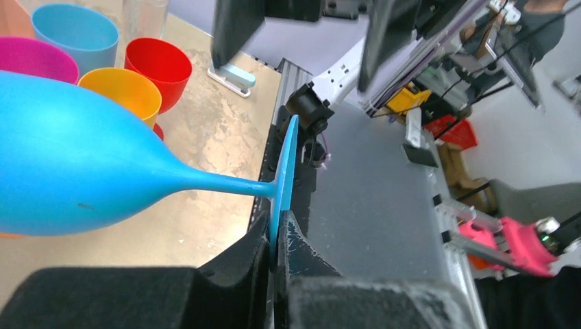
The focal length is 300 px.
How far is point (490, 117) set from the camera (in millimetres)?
2830

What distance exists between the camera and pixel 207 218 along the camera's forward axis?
48.2 cm

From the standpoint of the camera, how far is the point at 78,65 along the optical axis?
0.348 meters

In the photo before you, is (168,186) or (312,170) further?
(312,170)

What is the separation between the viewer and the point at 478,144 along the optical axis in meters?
2.825

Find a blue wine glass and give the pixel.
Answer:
[66, 161]

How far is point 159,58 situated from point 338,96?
0.294 meters

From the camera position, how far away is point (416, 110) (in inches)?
38.97

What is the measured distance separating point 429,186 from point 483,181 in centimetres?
198.4

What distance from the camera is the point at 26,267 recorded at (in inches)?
13.35

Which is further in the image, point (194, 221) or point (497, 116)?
point (497, 116)

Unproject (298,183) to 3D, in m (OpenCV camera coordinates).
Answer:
(0.007, 0.033, 0.609)

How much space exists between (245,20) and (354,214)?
1.766 ft

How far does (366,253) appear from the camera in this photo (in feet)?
1.974

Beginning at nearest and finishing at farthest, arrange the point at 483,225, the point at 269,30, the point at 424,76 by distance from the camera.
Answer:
the point at 269,30
the point at 483,225
the point at 424,76

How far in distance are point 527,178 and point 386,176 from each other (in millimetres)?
2188

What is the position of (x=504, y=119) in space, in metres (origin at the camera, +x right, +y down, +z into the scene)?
(1.927, -0.439, 2.677)

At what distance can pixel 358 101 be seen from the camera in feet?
2.983
